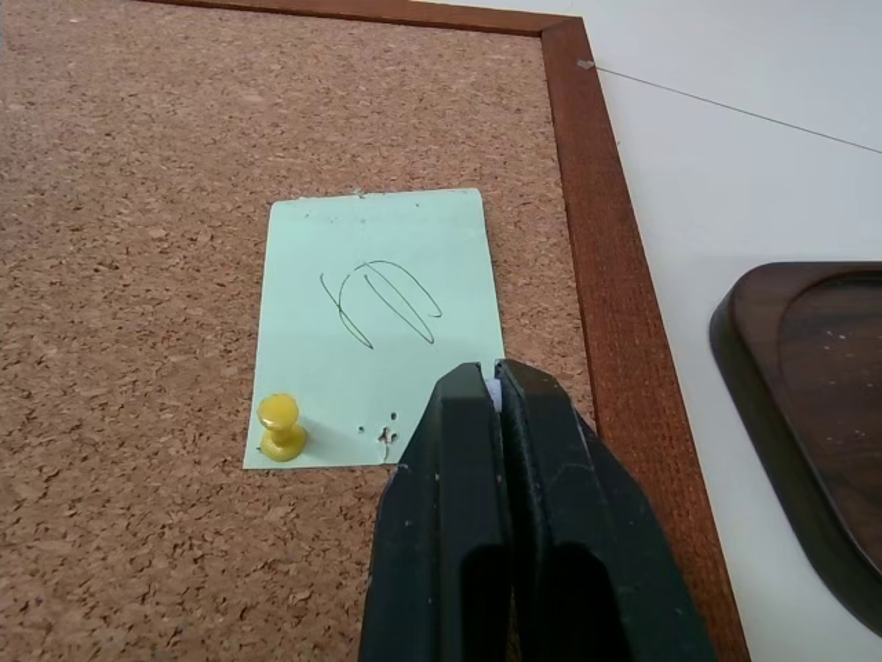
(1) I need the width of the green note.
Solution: About 49 millimeters.
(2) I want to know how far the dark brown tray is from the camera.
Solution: About 126 millimeters.
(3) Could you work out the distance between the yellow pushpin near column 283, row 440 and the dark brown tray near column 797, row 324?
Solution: About 118 millimeters.
